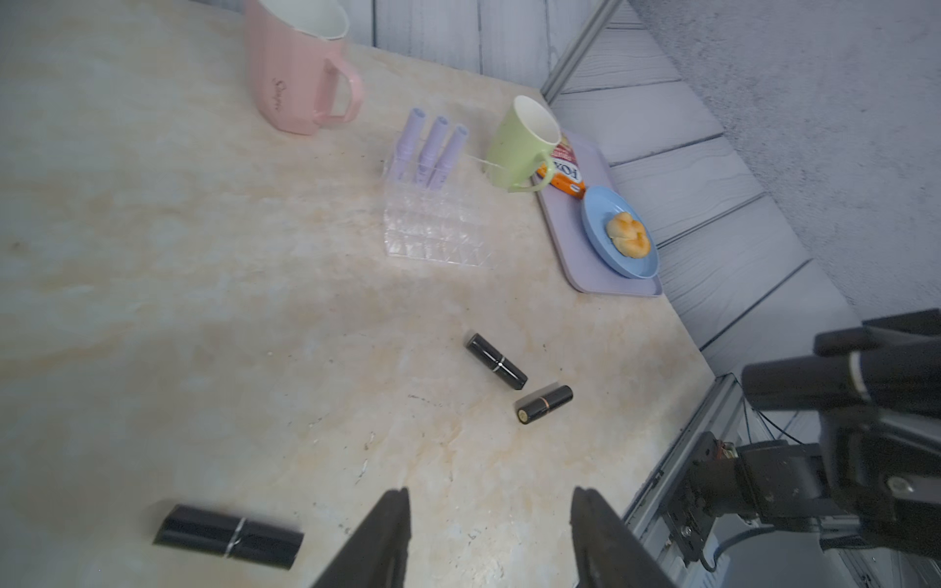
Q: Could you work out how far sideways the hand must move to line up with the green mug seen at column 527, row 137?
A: 6.3cm right, approximately.
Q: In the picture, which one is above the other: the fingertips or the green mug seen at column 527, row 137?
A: The green mug seen at column 527, row 137 appears above the fingertips in the picture.
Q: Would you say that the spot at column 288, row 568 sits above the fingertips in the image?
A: No.
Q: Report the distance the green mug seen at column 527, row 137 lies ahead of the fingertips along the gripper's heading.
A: 43.2cm forward.
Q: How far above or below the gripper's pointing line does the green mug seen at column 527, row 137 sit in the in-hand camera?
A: A correction of 8.3cm up.
